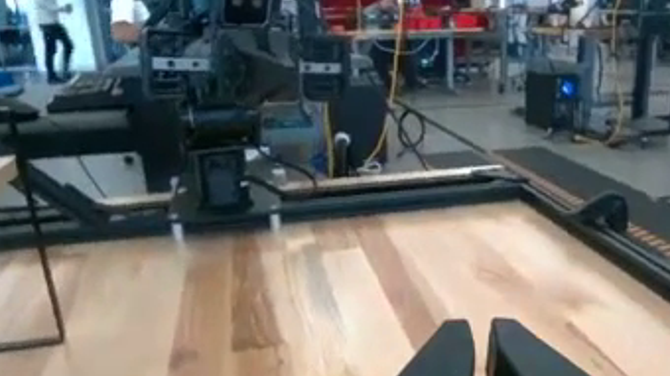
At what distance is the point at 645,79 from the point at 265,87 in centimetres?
500.3

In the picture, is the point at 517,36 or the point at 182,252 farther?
the point at 517,36

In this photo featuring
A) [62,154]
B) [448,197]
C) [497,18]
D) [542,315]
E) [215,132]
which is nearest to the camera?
[542,315]

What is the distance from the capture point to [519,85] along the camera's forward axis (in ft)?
17.276

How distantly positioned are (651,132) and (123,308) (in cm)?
501.7

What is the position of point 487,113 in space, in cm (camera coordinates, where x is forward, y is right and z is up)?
(520.9, 126.3, 61.0)

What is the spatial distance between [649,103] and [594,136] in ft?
2.022

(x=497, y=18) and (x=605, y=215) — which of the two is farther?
(x=497, y=18)

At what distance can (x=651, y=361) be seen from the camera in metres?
0.421

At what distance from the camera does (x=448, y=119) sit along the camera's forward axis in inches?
200.63

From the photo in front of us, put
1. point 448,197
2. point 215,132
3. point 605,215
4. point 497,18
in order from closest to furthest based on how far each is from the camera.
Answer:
point 605,215
point 215,132
point 448,197
point 497,18

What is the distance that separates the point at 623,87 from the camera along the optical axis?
503.3 centimetres

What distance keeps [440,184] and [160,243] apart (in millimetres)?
365

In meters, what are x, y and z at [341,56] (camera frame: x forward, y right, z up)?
(0.635, 0.009, 0.126)

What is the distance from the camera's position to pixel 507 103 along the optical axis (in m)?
5.345

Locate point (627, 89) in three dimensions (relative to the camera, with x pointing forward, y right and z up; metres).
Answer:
(5.077, 2.406, 0.813)

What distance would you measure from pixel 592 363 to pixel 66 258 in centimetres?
53.9

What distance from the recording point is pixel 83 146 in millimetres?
1189

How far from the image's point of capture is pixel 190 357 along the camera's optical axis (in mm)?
484

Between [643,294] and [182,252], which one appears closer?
[643,294]

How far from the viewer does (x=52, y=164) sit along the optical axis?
3.964ft

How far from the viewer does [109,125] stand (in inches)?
47.07

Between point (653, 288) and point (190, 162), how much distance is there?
53.5 cm
